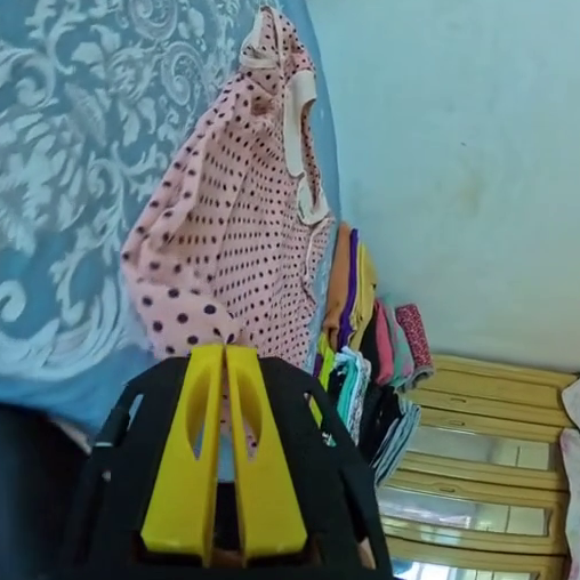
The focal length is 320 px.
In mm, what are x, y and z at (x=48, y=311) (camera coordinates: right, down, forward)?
(-172, 8, 188)

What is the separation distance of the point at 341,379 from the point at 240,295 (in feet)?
3.069

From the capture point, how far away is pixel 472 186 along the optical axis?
1474 millimetres

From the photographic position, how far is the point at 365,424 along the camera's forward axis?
5.575 ft

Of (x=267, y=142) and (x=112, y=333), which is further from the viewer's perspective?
(x=267, y=142)

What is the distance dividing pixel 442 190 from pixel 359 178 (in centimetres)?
42.5

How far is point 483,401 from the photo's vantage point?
2.385 m

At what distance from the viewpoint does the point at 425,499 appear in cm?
206.7

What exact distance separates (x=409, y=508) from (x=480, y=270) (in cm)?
179.7

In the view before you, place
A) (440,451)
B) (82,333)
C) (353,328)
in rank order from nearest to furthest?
(82,333) < (353,328) < (440,451)

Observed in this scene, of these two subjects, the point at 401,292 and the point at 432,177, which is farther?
the point at 401,292

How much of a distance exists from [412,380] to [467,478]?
3.536 ft

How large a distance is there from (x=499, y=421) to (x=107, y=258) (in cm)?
299.1

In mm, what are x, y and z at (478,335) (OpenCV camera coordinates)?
(1576, 296, 2439)

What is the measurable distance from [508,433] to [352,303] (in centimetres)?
205.3

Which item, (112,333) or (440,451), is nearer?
(112,333)

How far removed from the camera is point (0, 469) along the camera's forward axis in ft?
0.502

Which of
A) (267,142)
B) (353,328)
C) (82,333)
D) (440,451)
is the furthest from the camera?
(440,451)

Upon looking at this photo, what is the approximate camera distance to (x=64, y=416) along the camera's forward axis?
0.739 feet

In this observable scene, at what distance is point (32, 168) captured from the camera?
0.577 feet

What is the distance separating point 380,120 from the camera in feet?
4.342

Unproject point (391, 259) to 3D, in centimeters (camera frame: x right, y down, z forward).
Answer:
(64.0, -20.5, 202.9)

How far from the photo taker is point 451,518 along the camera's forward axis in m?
1.947
